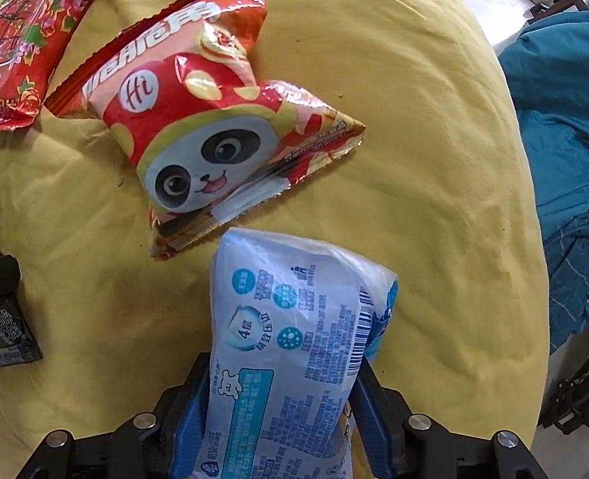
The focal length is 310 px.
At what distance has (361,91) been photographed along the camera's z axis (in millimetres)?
105

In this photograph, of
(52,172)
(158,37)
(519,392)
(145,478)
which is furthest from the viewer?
(519,392)

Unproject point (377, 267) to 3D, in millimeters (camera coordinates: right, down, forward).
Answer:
(27, 9, 97)

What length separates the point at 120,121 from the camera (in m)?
0.07

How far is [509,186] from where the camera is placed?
112 mm

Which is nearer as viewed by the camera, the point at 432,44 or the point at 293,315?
the point at 293,315

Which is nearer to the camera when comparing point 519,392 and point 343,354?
point 343,354

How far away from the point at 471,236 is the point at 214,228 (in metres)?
0.10

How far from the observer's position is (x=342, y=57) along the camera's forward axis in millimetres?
103

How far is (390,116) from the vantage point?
10.6 cm

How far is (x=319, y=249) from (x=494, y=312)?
89mm

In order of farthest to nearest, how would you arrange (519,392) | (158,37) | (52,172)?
(519,392), (52,172), (158,37)

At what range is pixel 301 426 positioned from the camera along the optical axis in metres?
0.08

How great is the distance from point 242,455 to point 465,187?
0.416ft

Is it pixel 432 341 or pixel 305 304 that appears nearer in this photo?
pixel 305 304

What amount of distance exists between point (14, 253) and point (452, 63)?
21.5 centimetres

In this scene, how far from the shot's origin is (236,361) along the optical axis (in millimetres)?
83

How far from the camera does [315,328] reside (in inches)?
3.27

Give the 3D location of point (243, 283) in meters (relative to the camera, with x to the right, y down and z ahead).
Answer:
(-0.014, 0.012, 0.085)

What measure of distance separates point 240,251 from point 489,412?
0.493 feet

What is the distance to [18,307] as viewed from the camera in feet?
0.34

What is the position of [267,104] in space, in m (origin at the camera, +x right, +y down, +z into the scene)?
(-0.007, -0.035, 0.075)

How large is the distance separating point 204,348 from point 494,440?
0.347ft
